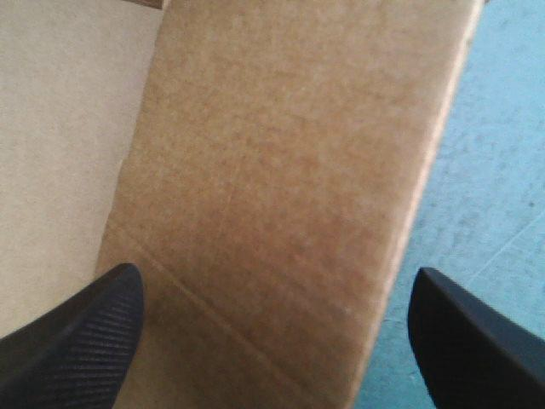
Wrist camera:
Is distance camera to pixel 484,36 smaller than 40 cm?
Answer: Yes
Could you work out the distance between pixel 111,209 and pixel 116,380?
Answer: 109 mm
